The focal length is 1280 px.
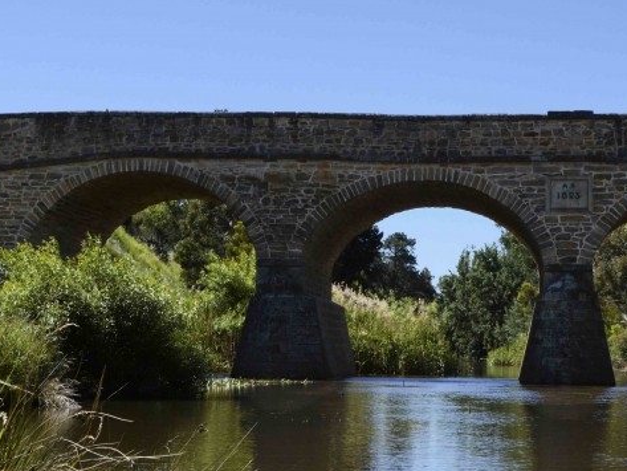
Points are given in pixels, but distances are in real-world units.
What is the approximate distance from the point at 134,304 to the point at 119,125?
872 cm

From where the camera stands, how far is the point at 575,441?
11.8 m

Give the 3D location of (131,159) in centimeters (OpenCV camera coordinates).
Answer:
(-350, -146, 2523)

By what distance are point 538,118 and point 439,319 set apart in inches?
622

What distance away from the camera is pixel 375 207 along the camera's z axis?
89.2ft

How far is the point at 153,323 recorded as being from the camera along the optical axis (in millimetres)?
17455

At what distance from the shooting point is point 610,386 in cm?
2417

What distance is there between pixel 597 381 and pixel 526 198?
3799 millimetres

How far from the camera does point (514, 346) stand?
4516 cm

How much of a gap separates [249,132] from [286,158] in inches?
35.6

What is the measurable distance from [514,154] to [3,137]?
33.2ft

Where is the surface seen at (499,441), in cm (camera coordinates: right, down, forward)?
(174, 193, 1188)

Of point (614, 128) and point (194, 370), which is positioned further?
point (614, 128)

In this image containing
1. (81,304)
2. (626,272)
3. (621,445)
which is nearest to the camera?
(621,445)

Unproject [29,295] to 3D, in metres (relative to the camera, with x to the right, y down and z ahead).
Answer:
(-3.69, 0.78, 17.05)

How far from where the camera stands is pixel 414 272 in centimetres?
7511

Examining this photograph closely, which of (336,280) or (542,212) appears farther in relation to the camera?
(336,280)

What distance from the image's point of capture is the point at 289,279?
25094 mm

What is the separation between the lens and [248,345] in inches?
996

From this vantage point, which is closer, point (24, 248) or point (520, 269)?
point (24, 248)

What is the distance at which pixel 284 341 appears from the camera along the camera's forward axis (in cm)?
2510

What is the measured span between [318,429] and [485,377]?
59.5 ft

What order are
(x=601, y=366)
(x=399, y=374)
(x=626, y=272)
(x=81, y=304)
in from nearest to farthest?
(x=81, y=304)
(x=601, y=366)
(x=399, y=374)
(x=626, y=272)
